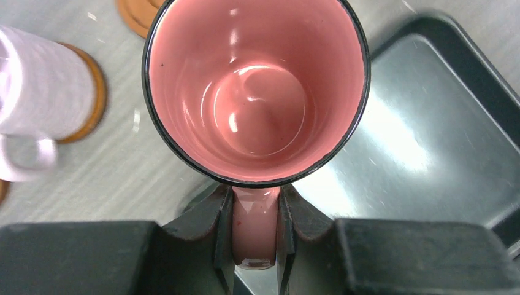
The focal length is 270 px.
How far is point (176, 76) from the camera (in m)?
0.117
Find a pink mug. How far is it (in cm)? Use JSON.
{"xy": [257, 64], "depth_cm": 14.8}
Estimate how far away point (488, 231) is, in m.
0.033
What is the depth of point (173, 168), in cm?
28.9
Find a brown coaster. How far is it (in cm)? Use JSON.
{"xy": [100, 106], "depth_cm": 28.0}
